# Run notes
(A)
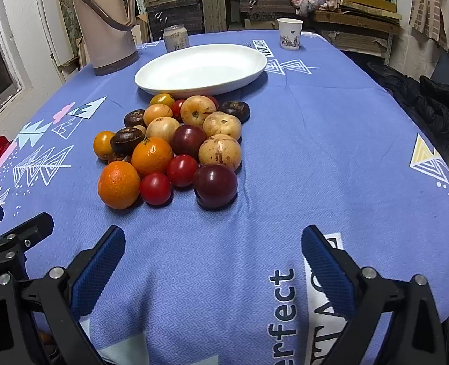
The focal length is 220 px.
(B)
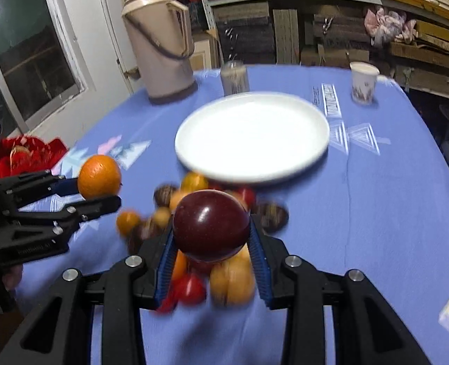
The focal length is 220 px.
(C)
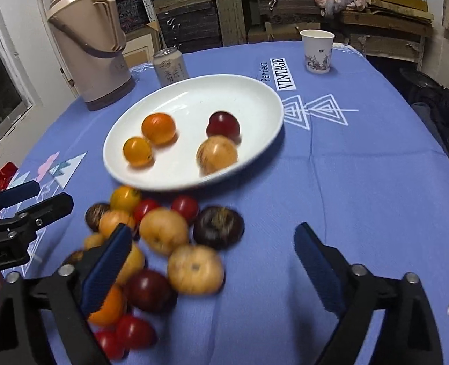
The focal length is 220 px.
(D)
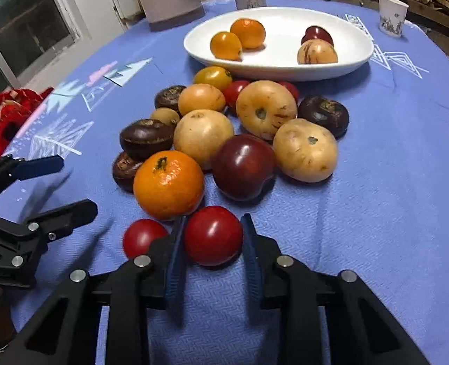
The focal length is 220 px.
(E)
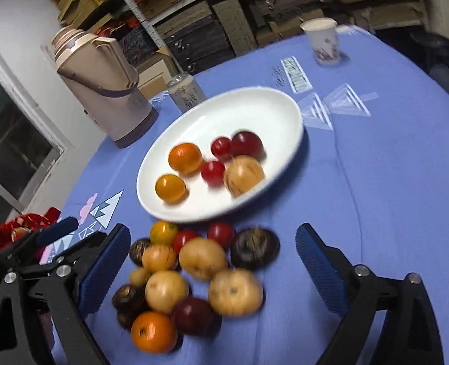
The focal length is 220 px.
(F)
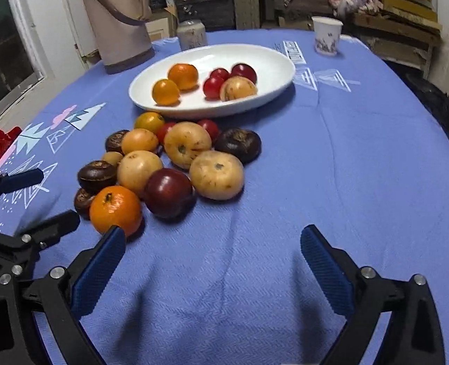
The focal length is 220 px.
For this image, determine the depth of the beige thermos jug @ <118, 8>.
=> 34.7 cm
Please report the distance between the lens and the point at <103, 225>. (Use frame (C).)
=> 18.9 cm
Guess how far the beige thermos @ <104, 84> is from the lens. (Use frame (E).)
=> 42.3 cm
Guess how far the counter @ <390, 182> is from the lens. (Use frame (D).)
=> 12.5 cm
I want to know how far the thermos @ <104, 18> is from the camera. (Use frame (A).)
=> 37.8 cm
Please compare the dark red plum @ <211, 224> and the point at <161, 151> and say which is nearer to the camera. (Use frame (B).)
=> The dark red plum @ <211, 224>
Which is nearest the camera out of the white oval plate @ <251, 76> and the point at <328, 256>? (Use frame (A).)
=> The point at <328, 256>
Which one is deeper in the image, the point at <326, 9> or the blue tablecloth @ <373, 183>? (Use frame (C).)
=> The point at <326, 9>
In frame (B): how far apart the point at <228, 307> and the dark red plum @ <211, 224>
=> 14.0 cm
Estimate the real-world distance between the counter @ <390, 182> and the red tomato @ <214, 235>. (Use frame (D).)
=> 13.4 cm
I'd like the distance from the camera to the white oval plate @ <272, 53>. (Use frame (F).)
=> 32.0 cm
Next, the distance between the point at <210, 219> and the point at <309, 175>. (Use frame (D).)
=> 6.6 cm
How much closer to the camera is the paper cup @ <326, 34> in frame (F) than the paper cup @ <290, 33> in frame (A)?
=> 10.4 cm
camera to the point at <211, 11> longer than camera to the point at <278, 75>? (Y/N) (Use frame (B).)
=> Y
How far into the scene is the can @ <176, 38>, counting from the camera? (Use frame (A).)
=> 44.4 cm
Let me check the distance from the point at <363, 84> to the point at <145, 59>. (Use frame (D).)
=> 34.1 cm
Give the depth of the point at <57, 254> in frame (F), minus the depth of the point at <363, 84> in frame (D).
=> -2.8 cm
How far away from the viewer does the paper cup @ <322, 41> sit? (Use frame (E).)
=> 30.6 cm
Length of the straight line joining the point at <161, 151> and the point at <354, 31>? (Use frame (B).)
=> 133.9 cm
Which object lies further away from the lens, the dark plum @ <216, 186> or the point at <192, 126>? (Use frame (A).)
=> The point at <192, 126>
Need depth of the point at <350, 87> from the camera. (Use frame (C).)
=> 31.9 cm
